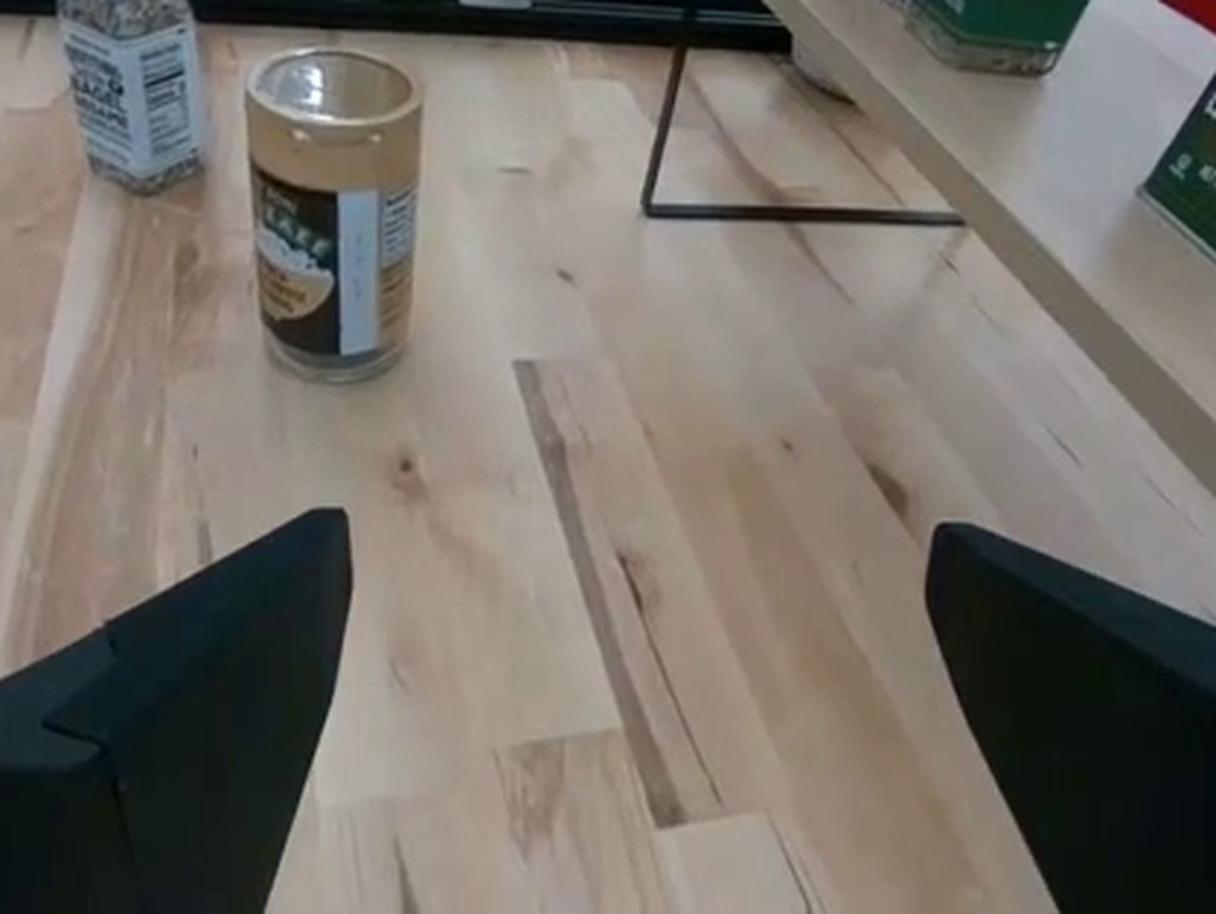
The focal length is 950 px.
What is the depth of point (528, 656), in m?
0.294
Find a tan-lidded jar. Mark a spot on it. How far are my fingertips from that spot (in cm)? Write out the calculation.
Where the fingertips would meet: at (648, 555), depth ≈ 10.9 cm
Tan-lidded jar: at (350, 132), depth ≈ 29.9 cm
Ahead = object depth - fingertip depth = 29.9 - 10.9 = 19.0 cm
Right of the fingertips ≈ -7.6 cm
Down from the fingertips ≈ -10.2 cm
Total distance = sqrt(ahead^2 + right^2 + down^2) = sqrt(19.0^2 + (-7.6)^2 + (-10.2)^2) = 22.9 cm
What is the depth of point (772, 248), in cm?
49.6
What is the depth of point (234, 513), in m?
0.317
